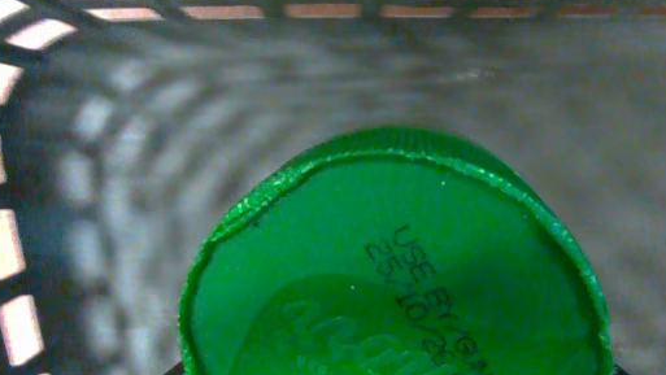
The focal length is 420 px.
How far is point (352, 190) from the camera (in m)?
0.061
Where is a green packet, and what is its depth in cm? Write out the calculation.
Location: (392, 301)
Endpoints: (187, 278), (596, 278)
Size in pixels = 596 − 187 = 409 px
Physical size ≈ 6.2 cm
Distance from the camera = focal length × physical size ÷ size in pixels = 420 × 6.2 ÷ 409 = 6.4 cm
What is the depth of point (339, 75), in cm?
18.5
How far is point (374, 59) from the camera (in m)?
0.185
